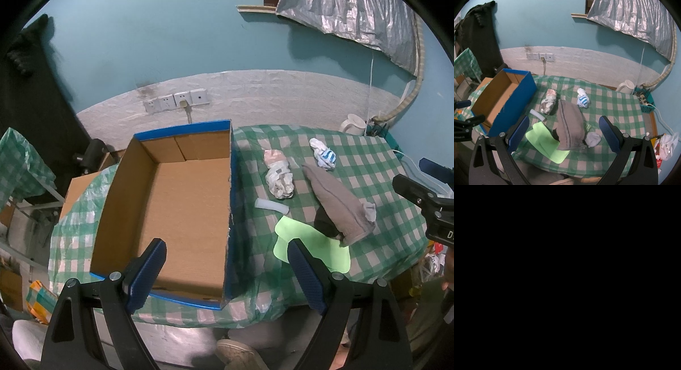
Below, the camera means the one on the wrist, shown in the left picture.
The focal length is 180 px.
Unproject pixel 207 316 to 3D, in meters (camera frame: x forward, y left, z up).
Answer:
(0.243, 0.033, -0.214)

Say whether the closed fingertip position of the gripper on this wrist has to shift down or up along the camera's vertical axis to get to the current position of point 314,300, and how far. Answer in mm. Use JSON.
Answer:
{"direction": "down", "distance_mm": 18}

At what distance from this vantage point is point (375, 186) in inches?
14.41

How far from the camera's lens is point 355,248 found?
28.0cm

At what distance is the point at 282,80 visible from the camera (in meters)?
0.694

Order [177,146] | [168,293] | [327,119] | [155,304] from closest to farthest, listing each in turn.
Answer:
1. [168,293]
2. [155,304]
3. [177,146]
4. [327,119]

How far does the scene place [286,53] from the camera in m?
0.565

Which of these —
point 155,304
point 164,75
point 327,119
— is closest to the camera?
point 155,304

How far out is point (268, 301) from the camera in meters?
0.242

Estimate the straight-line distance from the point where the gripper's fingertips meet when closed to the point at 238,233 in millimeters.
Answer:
194

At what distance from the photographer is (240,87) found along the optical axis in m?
0.734

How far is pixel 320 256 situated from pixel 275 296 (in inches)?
4.56

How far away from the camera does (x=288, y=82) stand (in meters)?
0.699

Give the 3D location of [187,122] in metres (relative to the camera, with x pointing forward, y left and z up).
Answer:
(0.900, 0.213, 0.388)

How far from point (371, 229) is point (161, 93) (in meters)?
0.951

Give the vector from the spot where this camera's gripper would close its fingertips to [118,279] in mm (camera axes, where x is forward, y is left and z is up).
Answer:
(-66, 51, -7)

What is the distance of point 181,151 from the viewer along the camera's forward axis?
0.397 m

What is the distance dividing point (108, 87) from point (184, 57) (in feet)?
1.433

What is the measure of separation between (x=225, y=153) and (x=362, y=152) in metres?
0.439

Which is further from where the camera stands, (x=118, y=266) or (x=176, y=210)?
(x=176, y=210)

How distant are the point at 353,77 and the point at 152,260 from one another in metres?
1.108

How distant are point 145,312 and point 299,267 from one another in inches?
12.29

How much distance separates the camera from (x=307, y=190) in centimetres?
37.6

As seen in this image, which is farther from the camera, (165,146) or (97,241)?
(165,146)

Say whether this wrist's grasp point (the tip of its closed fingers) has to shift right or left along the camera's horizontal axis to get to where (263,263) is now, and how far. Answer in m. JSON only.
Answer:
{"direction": "right", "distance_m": 0.066}

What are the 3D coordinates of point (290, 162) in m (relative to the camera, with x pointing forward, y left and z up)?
(0.414, -0.163, 0.075)

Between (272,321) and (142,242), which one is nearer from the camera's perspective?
(272,321)
